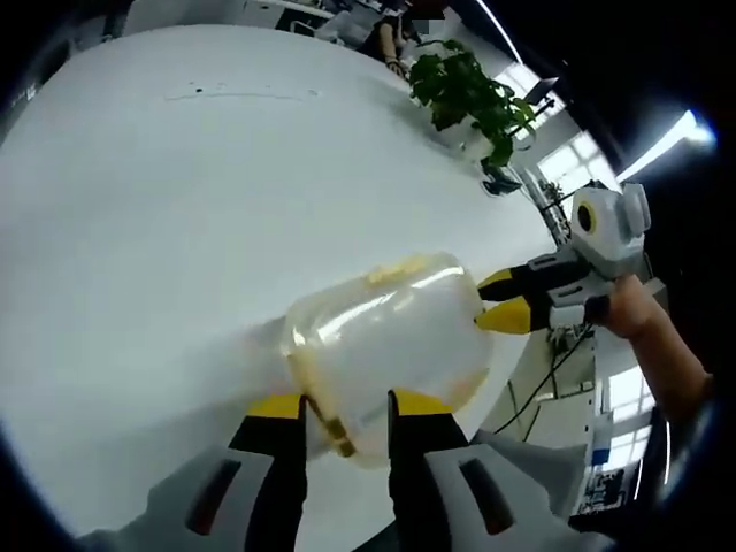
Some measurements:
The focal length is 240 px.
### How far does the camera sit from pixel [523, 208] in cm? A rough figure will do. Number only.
84

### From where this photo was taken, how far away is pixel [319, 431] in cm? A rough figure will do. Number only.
16

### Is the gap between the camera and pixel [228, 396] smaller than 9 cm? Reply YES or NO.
NO

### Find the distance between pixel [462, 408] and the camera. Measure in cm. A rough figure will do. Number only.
25

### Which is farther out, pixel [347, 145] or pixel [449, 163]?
pixel [449, 163]

